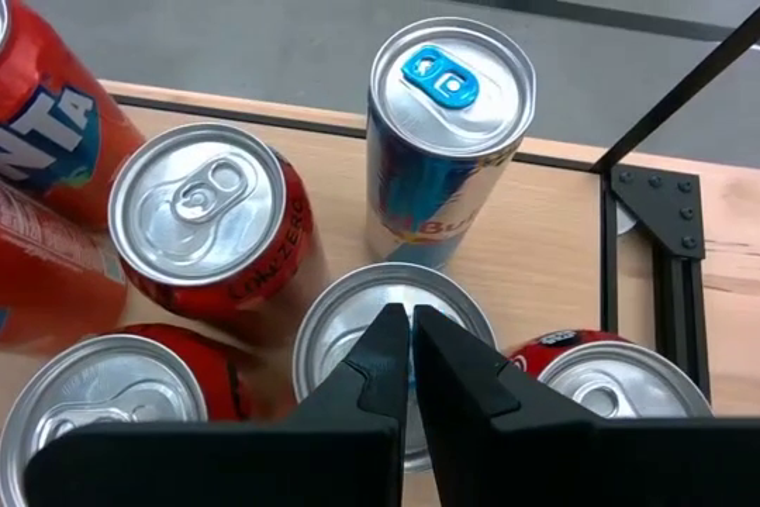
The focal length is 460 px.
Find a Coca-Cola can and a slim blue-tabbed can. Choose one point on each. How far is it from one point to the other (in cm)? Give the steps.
Coca-Cola can: pixel (210, 206), depth: about 13.7 cm
Slim blue-tabbed can: pixel (453, 89), depth: about 13.8 cm
Offset across the image: about 8.1 cm
Depth offset = 13.8 - 13.7 = 0.1 cm
Straight-line distance = sqrt(offset across the image^2 + depth offset^2) = sqrt(8.1^2 + 0.1^2) = 8.1 cm
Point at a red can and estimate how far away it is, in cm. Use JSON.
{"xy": [26, 113], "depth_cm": 16.8}
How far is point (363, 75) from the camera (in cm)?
130.9
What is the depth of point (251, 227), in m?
0.136
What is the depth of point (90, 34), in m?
1.340
